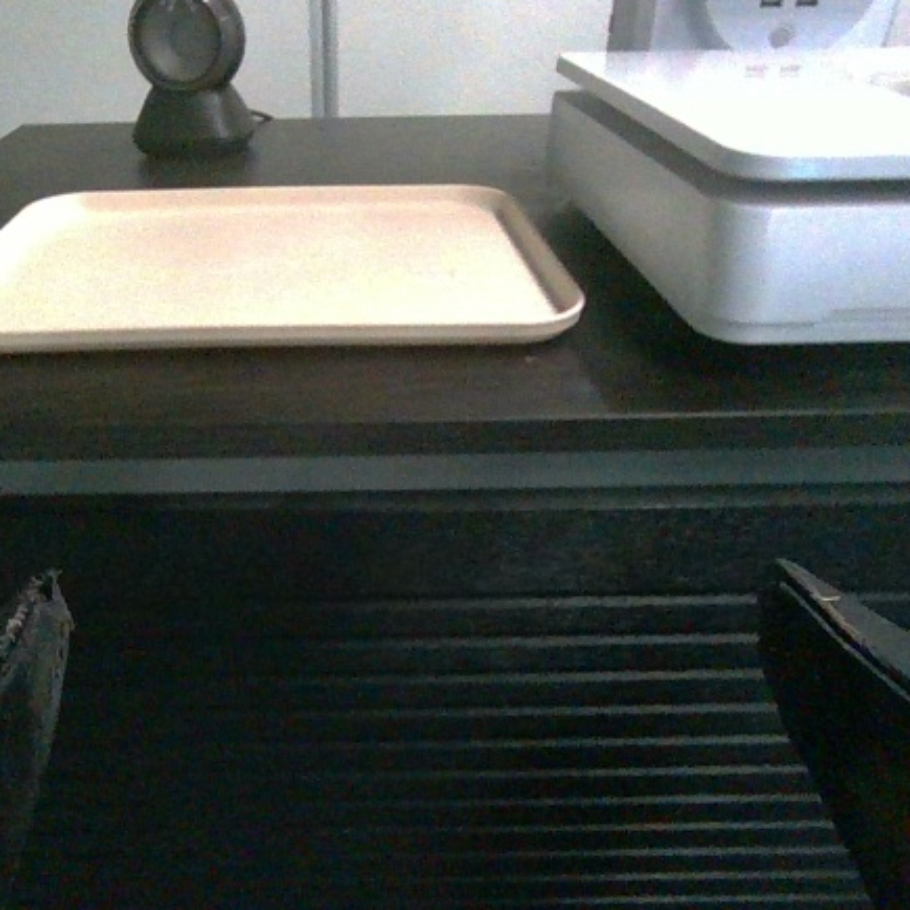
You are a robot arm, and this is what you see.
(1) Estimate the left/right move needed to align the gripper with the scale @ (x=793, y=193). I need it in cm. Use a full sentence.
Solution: The left/right gap between the gripper fingers and the scale @ (x=793, y=193) measures 15.9 cm to the right.
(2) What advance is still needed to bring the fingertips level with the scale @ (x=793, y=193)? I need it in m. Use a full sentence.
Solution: Looking down the gripper's axis, the fingertips are behind the scale @ (x=793, y=193) by 0.227 m.
